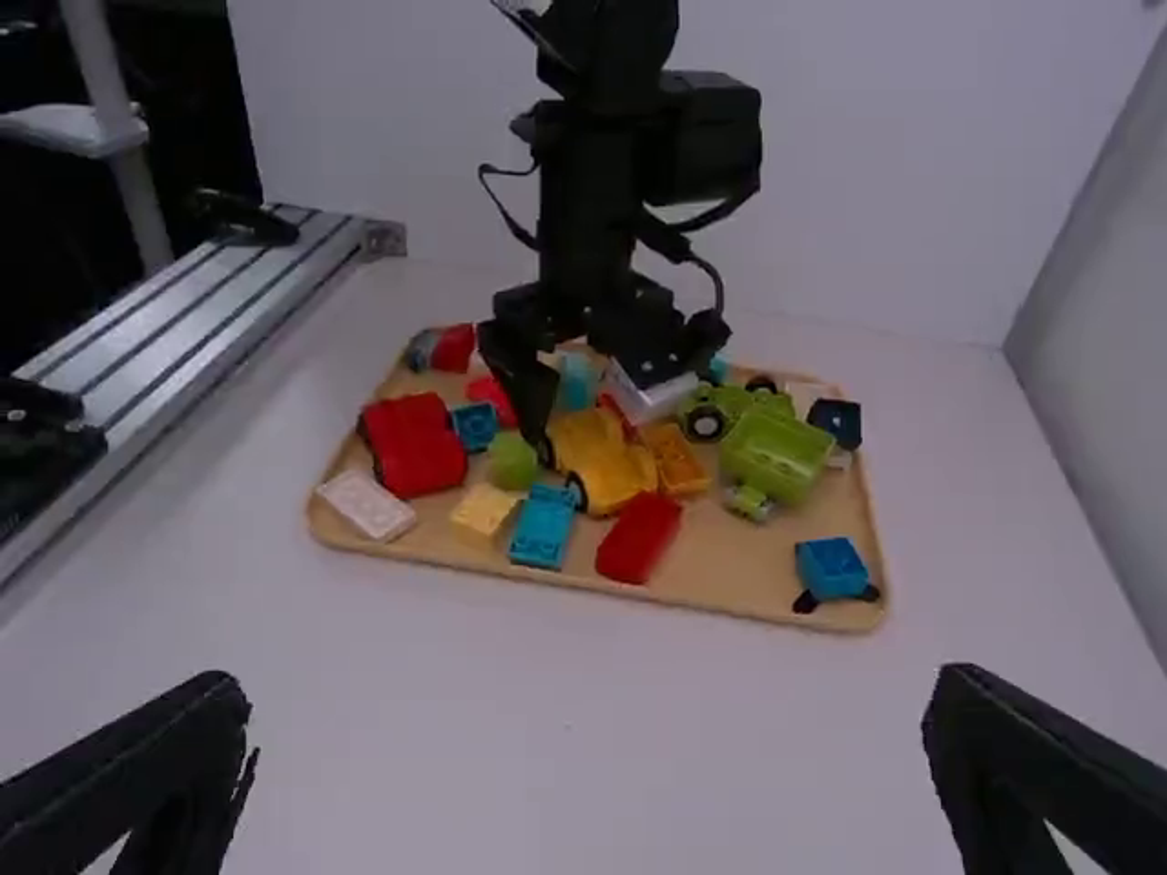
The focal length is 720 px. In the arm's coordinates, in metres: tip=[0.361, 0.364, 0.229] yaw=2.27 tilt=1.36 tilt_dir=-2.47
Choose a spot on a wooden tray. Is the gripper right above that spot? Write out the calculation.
Wooden tray: pixel (728, 593)
Where the gripper would land: below the image
Error right in the image: about 0.110 m
Error up in the image: about 0.242 m
Image right, in the arm's axes = (cos(yaw), sin(yaw)) = (cos(2.27), sin(2.27)) = (-0.644, 0.765)
Image up, in the arm's axes = (-sin(yaw), cos(yaw)) = (-0.765, -0.644)
Move = error right * image right + error up * image up = 0.110 * (-0.644, 0.765) + 0.242 * (-0.765, -0.644) = (-0.256, -0.072) m
Goal = tip + move = (0.361, 0.364) + (-0.256, -0.072) = (0.105, 0.292) m
Distance to move = sqrt((-0.256)^2 + (-0.072)^2) = 0.266 m
Lined up (within 0.02 m)? 0.266 >= 0.02, so no
